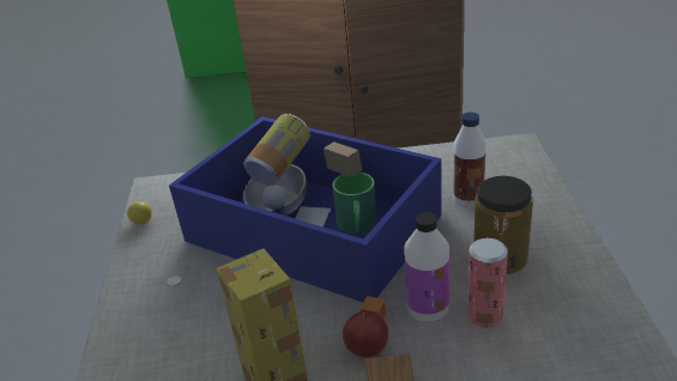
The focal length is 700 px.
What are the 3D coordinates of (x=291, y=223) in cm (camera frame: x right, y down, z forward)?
(-7.1, 5.1, 106.9)

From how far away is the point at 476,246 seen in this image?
0.96m

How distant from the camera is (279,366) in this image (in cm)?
88.9

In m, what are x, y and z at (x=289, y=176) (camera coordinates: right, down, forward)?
(-0.091, -0.025, 1.310)

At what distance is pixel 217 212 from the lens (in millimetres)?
1155

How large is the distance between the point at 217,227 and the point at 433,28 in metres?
1.12

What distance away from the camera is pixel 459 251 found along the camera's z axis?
3.806ft

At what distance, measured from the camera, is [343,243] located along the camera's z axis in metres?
1.03

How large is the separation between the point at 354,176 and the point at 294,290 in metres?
0.24

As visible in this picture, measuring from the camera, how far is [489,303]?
975 millimetres

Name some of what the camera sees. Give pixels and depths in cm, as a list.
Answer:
- mug (355, 206): 116.4 cm
- ball (139, 212): 128.2 cm

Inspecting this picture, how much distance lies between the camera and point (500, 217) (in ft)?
3.38

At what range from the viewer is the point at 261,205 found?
1.30m
